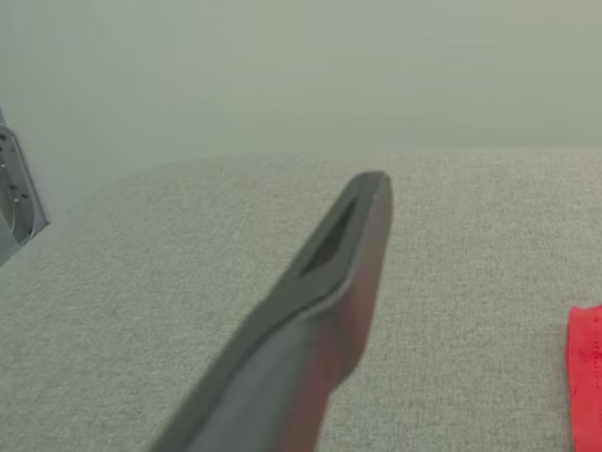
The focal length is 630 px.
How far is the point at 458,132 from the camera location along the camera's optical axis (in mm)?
872

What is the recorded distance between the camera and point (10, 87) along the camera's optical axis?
3.279ft

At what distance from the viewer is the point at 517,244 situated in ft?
1.202

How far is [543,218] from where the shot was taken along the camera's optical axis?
15.21 inches

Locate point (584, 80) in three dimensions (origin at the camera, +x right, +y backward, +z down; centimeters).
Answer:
(38.2, -79.0, -20.0)

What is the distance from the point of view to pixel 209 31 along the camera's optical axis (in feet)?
2.907

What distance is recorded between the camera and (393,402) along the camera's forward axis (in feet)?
0.954

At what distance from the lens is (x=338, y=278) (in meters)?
0.085

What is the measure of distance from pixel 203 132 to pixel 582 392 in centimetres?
78.4

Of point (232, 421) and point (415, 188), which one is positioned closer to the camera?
point (232, 421)

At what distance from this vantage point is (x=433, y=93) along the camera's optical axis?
85.5cm

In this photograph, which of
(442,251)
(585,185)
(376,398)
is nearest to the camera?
(376,398)

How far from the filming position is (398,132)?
34.89 inches

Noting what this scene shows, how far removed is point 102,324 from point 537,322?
0.766ft

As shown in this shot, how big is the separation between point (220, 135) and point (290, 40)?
182 mm

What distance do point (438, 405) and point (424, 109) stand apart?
64.6 cm

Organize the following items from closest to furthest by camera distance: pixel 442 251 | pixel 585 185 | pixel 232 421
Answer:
pixel 232 421
pixel 442 251
pixel 585 185

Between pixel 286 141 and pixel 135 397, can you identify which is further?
pixel 286 141

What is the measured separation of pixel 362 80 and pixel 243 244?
1.660 ft

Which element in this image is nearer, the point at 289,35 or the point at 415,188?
the point at 415,188

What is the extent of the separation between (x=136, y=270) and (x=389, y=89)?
53.6 centimetres

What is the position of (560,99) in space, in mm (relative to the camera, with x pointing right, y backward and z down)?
(355, -814, -176)

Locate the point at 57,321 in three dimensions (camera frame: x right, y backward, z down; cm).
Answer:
(-12.8, -40.1, 5.1)
